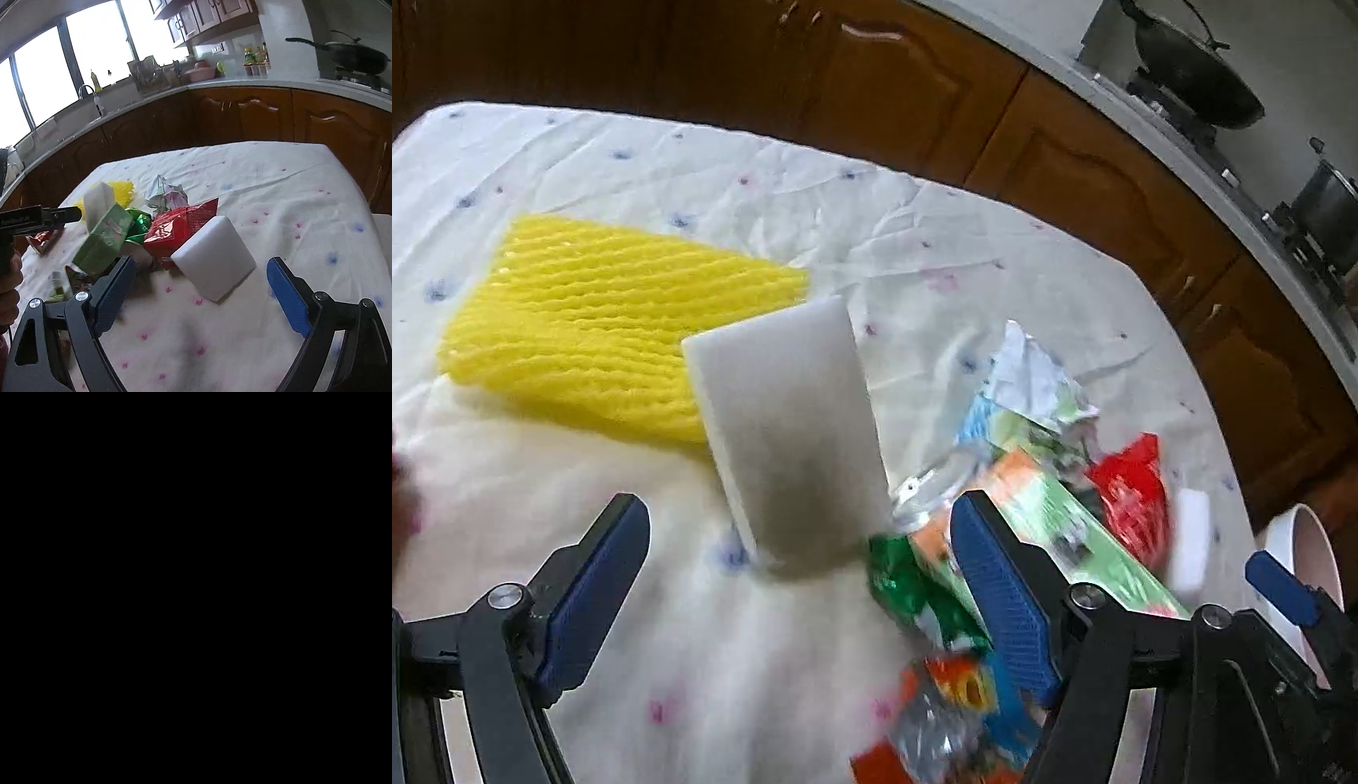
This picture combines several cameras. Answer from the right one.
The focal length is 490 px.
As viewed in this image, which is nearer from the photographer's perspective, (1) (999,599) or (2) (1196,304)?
(1) (999,599)

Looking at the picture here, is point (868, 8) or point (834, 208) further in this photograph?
point (868, 8)

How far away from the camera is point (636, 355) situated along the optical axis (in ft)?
0.528

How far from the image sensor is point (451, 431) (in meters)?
0.132

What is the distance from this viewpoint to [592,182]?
0.229m

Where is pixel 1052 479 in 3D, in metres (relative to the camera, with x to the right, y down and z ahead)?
(0.057, 0.028, 0.149)

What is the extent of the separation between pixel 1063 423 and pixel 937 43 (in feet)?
2.607

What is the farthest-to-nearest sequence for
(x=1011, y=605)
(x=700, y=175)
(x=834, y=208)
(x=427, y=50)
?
1. (x=427, y=50)
2. (x=834, y=208)
3. (x=700, y=175)
4. (x=1011, y=605)

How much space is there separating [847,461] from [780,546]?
0.112ft

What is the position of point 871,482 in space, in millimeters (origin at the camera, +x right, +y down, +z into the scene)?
(-1, 29, 157)

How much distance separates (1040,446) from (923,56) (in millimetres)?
810

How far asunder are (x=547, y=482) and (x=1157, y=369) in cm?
40.4

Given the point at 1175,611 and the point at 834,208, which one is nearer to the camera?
the point at 1175,611

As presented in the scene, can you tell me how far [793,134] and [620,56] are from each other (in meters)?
0.505

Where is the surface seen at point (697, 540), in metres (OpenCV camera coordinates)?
(-0.060, 0.052, 0.157)

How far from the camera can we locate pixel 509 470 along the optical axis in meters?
0.137

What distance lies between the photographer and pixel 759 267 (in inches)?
8.01

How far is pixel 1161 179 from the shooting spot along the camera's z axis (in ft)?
2.062

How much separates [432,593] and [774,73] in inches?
42.90

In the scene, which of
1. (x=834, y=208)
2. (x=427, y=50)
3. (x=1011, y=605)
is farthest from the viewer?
(x=427, y=50)

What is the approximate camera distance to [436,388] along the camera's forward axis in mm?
135

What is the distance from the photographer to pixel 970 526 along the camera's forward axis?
0.106 m

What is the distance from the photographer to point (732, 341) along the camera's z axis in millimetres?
133
